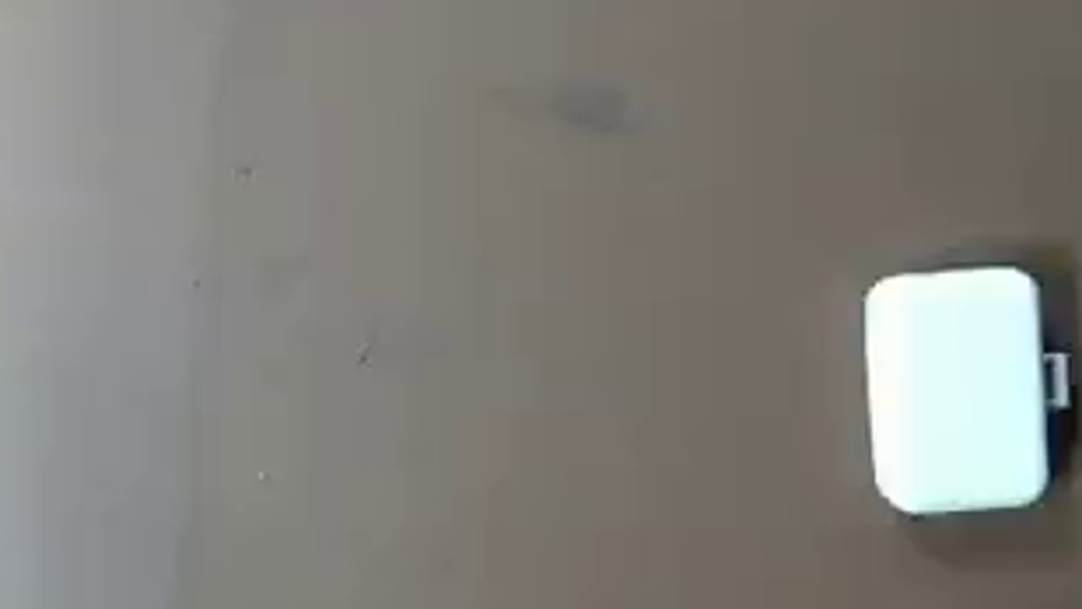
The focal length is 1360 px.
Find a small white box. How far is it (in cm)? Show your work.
Location: (957, 365)
Edge pixels: (952, 269), (966, 510)
Apparent span = sqrt((966 - 952)**2 + (510 - 269)**2) = 241 px
Physical span ~ 10.9 cm
Distance from the camera = focal length * physical span / apparent span = 1360 * 10.9 / 241 = 61.5 cm
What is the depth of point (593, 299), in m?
0.635
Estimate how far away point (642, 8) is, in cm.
62.8
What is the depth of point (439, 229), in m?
0.632
